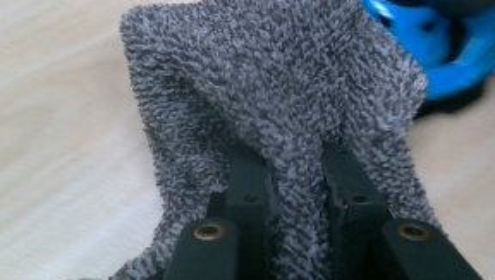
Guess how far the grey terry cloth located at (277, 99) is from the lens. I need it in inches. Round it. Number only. 3
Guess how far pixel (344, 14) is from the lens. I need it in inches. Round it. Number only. 4
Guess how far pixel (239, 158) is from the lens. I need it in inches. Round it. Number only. 3
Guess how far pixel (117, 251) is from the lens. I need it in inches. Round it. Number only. 5
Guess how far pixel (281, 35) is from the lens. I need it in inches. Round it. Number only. 4
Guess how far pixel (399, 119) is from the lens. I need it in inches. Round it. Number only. 4
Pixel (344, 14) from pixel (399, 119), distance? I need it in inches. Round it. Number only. 1
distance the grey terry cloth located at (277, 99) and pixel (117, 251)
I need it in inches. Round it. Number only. 3
